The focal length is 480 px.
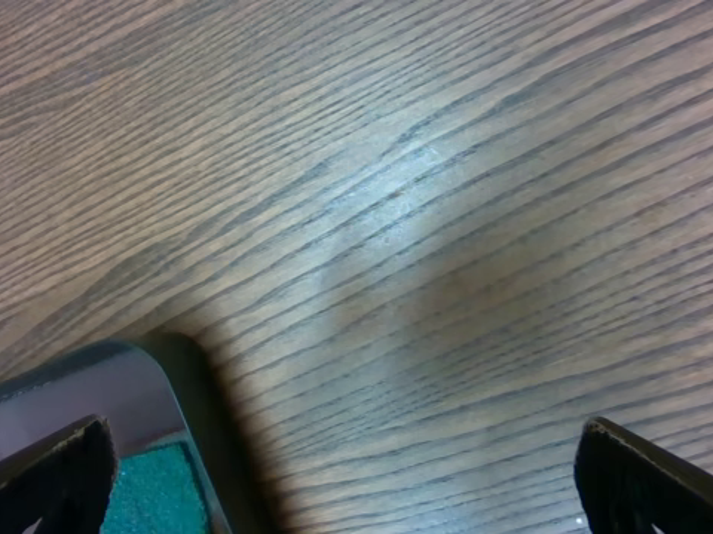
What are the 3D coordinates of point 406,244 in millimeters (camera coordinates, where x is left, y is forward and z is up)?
(-21, 206, 10)

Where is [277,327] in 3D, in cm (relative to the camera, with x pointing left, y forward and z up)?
(3.6, 22.0, -2.7)

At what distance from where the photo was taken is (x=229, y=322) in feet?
0.732

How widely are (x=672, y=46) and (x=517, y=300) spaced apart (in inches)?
4.39

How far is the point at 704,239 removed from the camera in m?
0.188

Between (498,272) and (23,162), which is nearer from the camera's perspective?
(498,272)

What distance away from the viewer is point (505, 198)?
0.198m

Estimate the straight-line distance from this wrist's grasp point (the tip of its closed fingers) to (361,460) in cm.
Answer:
13.7

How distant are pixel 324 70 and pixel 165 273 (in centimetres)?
11.8

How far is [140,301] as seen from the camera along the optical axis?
0.229 meters

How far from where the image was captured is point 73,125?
0.225 m

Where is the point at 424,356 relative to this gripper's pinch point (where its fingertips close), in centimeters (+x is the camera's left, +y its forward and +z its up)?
(-3.2, 11.6, -0.5)

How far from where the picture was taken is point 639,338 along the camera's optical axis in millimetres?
196

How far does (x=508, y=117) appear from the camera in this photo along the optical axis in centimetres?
19.4

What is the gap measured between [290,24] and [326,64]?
0.077ft

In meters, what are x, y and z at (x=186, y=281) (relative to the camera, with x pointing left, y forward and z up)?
(0.080, 0.224, -0.007)

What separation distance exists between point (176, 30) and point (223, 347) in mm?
146

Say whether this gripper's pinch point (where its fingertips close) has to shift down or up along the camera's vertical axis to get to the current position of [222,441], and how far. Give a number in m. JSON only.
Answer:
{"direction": "down", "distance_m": 0.044}

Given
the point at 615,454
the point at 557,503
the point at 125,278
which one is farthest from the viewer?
the point at 125,278

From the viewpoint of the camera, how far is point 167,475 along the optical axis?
0.203 metres

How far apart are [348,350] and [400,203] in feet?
0.225

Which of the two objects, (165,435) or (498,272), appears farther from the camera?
(165,435)

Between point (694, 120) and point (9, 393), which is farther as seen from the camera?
point (9, 393)

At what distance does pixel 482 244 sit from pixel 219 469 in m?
0.147

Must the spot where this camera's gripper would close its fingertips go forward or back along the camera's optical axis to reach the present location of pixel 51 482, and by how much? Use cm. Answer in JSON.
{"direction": "back", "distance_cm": 2.0}

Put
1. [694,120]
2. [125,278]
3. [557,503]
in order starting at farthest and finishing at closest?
[125,278] → [557,503] → [694,120]

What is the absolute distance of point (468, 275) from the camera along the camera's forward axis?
20.4 cm
